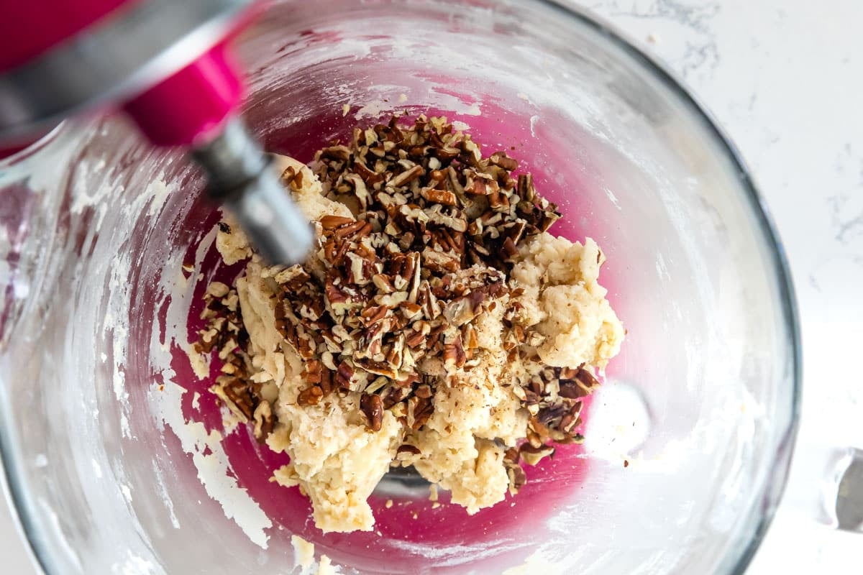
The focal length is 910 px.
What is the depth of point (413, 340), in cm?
29.4
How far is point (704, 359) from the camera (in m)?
0.31
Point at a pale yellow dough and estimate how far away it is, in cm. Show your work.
Location: (457, 405)
Endpoints: (267, 439), (620, 325)
Span in the image = sqrt((620 - 267)^2 + (439 - 325)^2) = 371 px
True span ≈ 12.5 cm
Distance from the camera = focal length * true span / span in the image = 910 * 12.5 / 371 = 30.7 cm
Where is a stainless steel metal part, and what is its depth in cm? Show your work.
Location: (254, 195)
Endpoints: (216, 138), (298, 262)
Span in the image = sqrt((298 - 216)^2 + (262 - 138)^2) = 149 px
True span ≈ 3.7 cm
Distance from the camera = focal length * true span / span in the image = 910 * 3.7 / 149 = 22.6 cm
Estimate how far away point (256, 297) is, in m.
0.31
